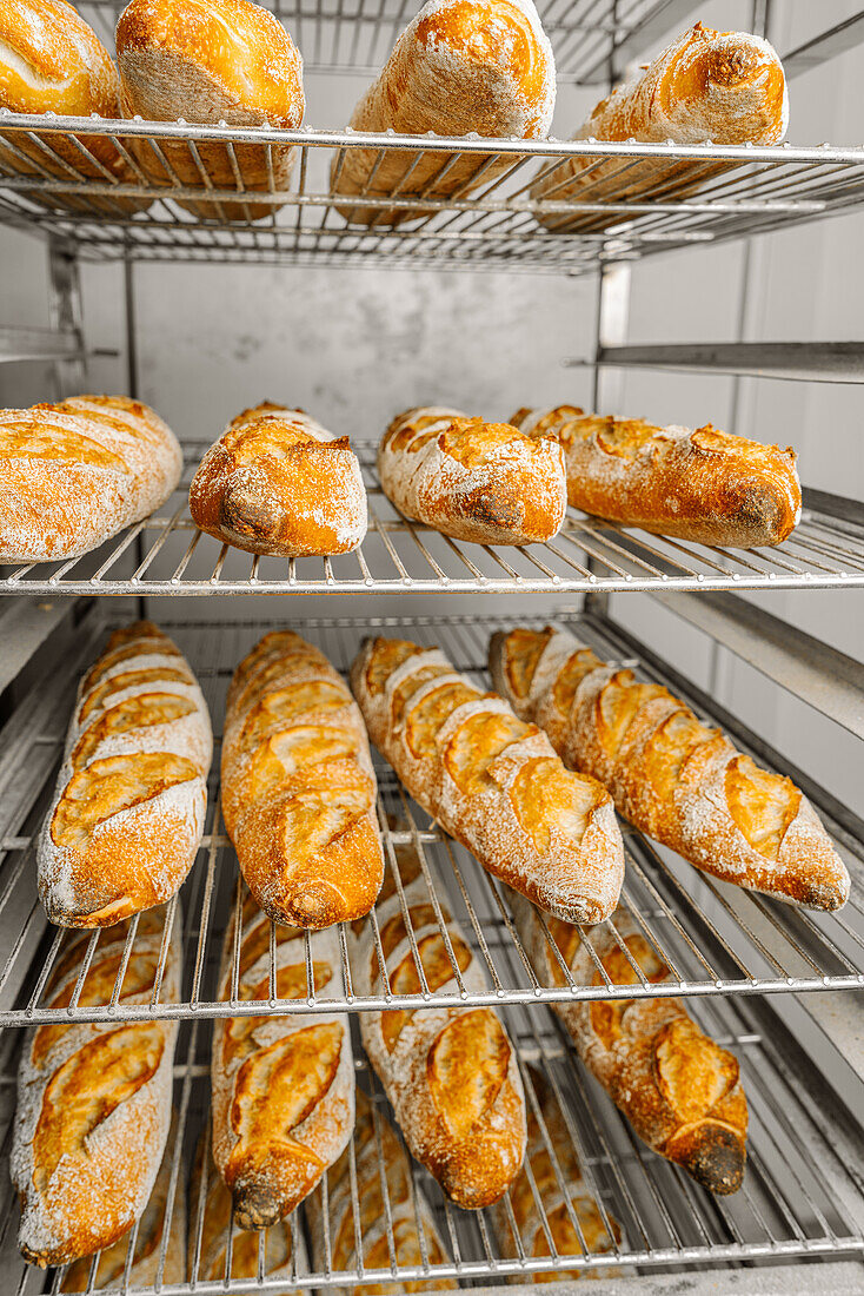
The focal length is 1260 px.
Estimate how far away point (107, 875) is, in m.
0.658
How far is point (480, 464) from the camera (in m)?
0.699
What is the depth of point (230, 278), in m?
1.002
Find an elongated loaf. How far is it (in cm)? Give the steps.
Pixel: (439, 1047)
Edges: (398, 851), (489, 1203)
Size in the image = sqrt((489 - 398)^2 + (1203 - 851)^2) = 364 px
True size: about 21.0 cm
Depth = focal length * true size / size in the image = 1260 * 21.0 / 364 = 72.7 cm
